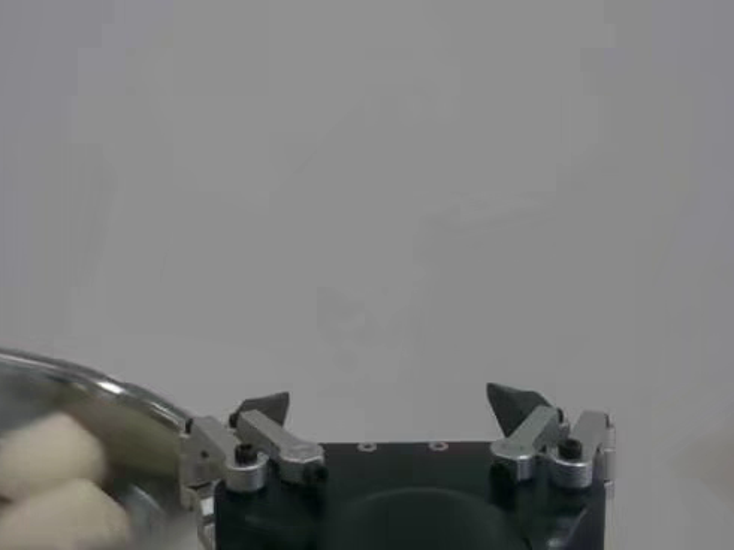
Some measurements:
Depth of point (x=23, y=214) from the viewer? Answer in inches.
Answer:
30 in.
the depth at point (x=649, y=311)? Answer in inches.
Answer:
20 in.
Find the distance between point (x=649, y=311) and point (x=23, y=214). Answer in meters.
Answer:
0.88 m.
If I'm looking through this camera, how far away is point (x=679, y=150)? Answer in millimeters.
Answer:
527 mm.
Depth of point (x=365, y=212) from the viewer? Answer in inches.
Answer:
24 in.
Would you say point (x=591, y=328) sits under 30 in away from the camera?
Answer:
Yes.
